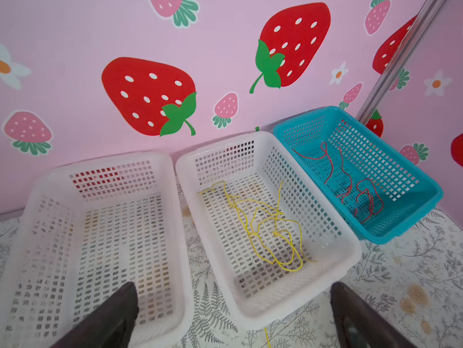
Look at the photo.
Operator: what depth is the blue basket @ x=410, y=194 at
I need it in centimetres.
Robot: roughly 49.8 cm
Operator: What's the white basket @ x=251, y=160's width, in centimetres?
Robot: roughly 26.3 cm
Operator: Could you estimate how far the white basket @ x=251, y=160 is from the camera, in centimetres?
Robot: roughly 56.0 cm
